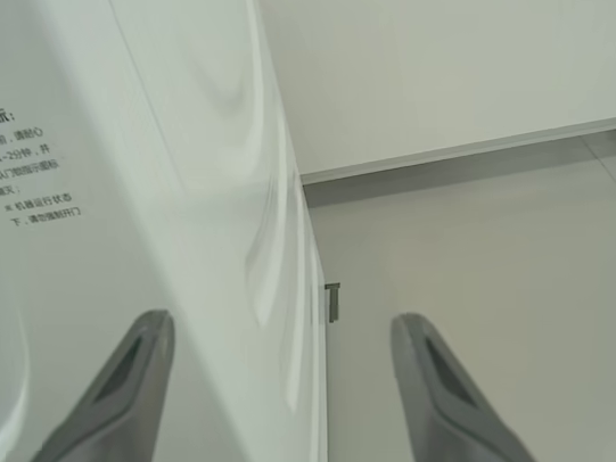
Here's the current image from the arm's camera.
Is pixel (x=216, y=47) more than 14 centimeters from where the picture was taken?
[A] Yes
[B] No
A
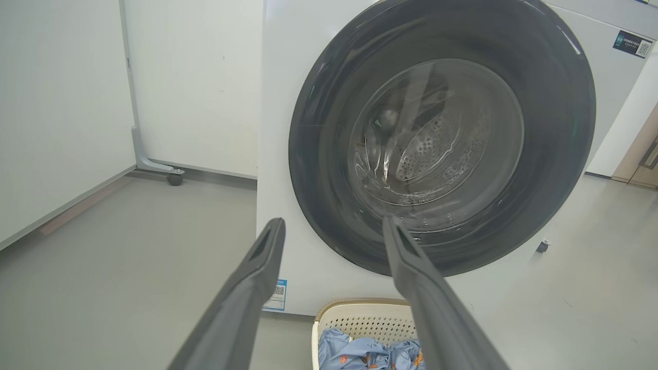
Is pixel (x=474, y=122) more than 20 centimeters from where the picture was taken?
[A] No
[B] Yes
B
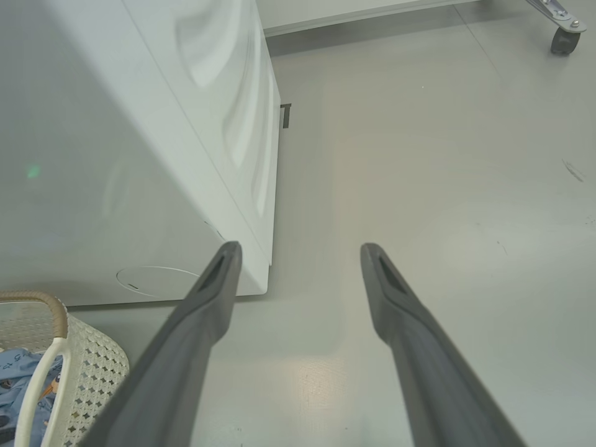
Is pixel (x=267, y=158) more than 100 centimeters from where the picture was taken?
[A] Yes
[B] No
B
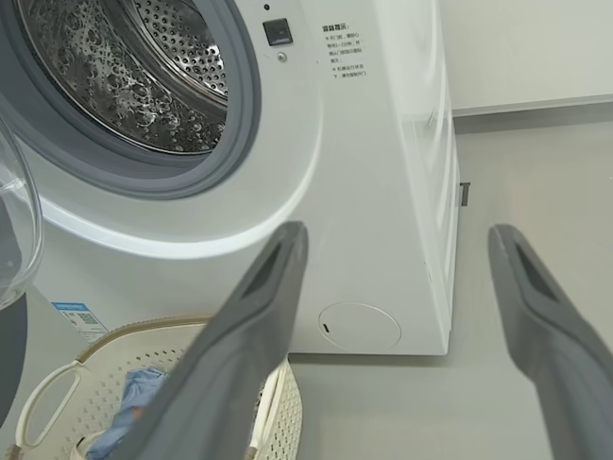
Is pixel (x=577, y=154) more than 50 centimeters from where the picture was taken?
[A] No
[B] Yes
B
